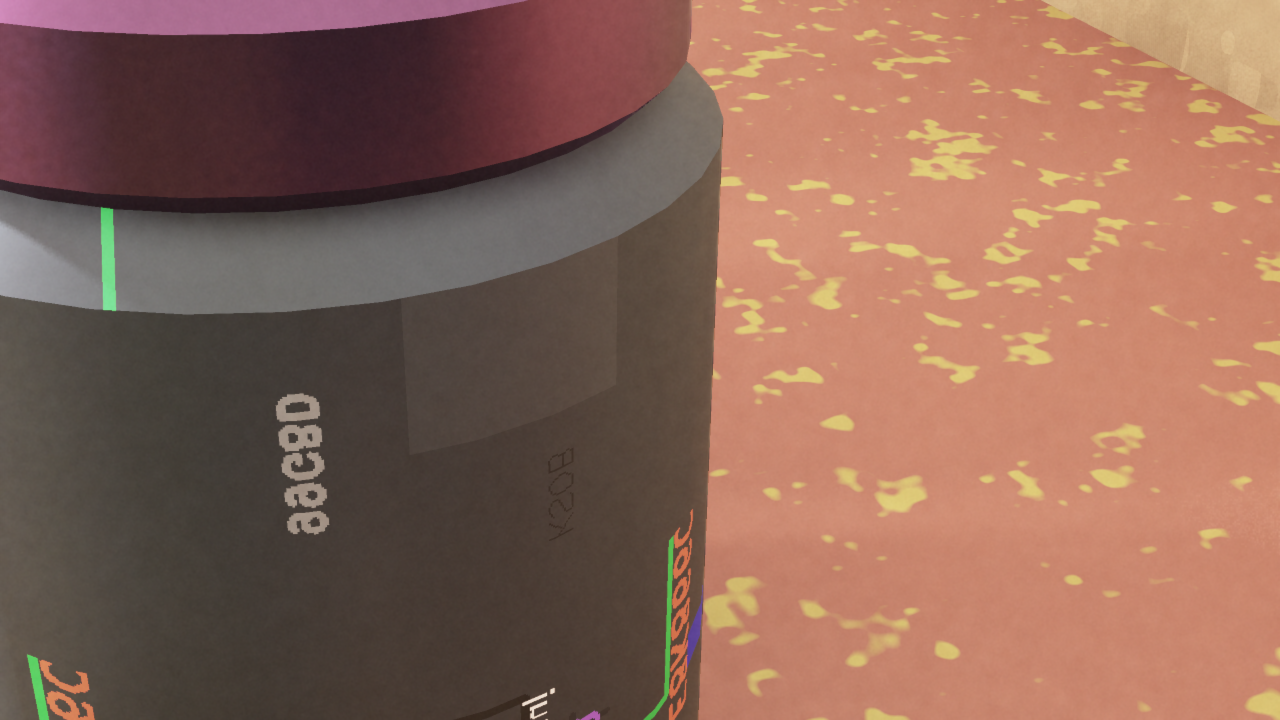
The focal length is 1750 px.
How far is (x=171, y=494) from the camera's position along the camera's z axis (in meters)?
0.122

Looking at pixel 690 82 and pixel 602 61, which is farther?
pixel 690 82

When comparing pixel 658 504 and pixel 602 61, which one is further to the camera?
pixel 658 504

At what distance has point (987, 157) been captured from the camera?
0.454 meters

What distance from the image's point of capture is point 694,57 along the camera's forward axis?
518mm

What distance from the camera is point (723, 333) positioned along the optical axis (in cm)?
36.7

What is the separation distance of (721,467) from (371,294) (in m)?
0.209

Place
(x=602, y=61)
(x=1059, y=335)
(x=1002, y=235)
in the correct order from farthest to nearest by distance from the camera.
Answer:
(x=1002, y=235) > (x=1059, y=335) > (x=602, y=61)

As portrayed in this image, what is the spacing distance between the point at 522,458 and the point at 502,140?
0.024 metres

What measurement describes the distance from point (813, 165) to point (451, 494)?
33.1 cm

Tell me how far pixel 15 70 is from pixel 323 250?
0.073 ft

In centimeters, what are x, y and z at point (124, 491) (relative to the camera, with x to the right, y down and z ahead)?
(-3.6, 0.9, 12.2)

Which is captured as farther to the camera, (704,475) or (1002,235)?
(1002,235)

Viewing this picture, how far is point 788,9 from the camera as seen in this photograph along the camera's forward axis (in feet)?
1.834

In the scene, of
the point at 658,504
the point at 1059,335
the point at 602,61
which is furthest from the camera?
the point at 1059,335

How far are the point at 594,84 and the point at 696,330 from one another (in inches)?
1.06

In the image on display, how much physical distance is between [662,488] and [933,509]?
17.5cm

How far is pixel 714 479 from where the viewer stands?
318mm

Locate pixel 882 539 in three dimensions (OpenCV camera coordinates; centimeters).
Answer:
(4.2, 3.1, 30.2)

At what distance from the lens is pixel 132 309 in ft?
0.378

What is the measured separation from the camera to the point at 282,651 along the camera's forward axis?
129mm

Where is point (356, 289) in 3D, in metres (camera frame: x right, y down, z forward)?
(-0.019, -0.005, 0.117)

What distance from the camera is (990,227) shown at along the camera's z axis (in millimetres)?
416
